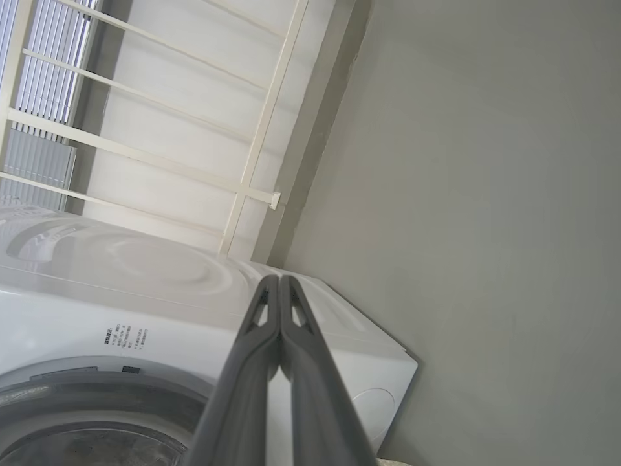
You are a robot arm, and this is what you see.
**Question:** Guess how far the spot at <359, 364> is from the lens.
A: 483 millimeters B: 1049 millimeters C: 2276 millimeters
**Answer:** A: 483 millimeters

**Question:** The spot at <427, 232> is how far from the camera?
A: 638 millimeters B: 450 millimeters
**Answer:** A: 638 millimeters

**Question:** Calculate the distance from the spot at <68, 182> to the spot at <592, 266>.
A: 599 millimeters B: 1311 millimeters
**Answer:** B: 1311 millimeters

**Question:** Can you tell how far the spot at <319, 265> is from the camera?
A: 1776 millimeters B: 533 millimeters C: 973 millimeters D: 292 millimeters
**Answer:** C: 973 millimeters

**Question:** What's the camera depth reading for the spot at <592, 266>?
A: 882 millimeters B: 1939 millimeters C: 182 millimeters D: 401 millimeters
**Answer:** D: 401 millimeters

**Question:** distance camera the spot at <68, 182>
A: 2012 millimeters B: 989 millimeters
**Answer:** B: 989 millimeters

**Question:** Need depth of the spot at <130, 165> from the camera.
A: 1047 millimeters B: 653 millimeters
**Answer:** A: 1047 millimeters

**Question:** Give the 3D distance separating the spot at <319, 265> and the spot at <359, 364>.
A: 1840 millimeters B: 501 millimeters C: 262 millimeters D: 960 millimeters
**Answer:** B: 501 millimeters

